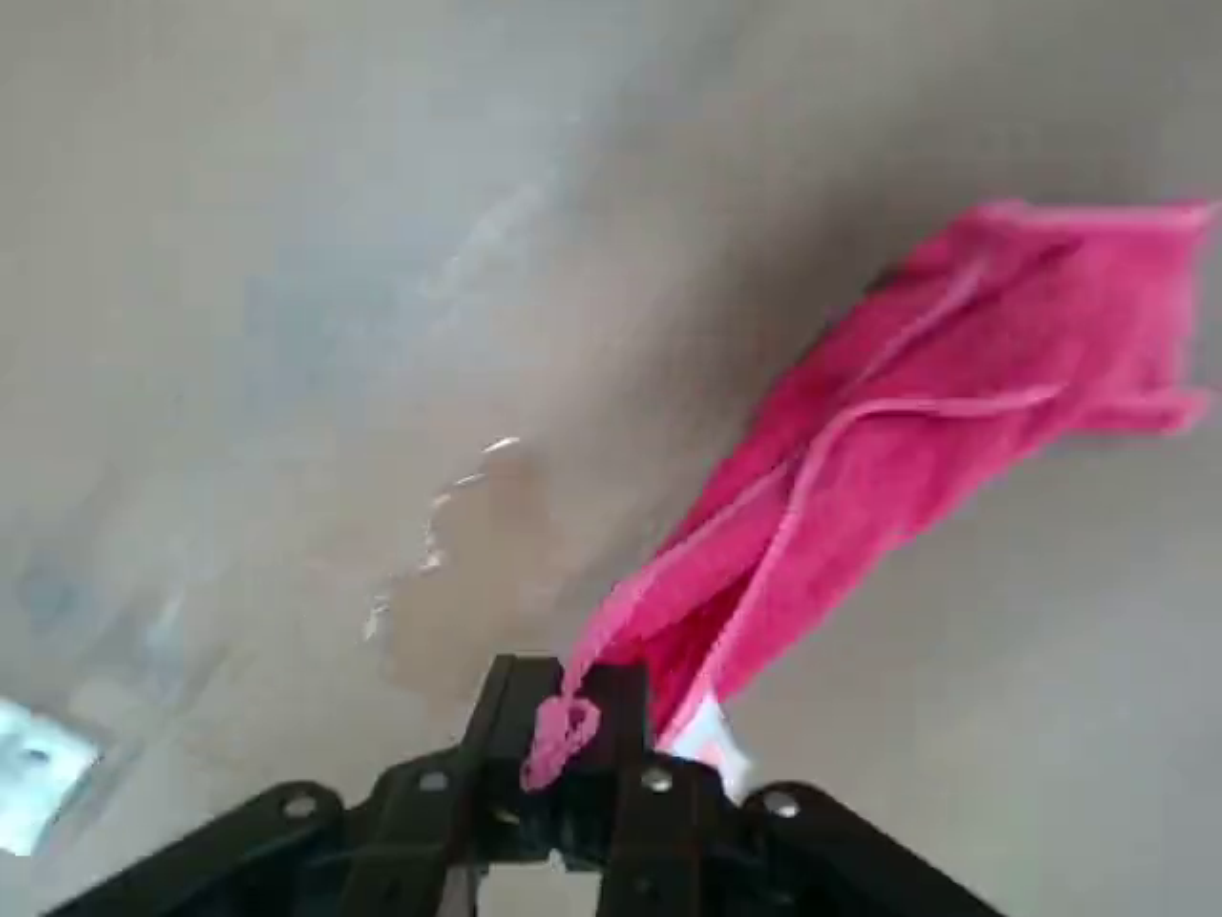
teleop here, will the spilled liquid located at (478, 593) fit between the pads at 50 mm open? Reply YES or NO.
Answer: NO.
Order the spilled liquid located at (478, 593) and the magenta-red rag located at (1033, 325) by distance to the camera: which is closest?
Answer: magenta-red rag
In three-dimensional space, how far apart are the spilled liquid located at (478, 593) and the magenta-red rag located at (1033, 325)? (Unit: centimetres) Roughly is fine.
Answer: 24
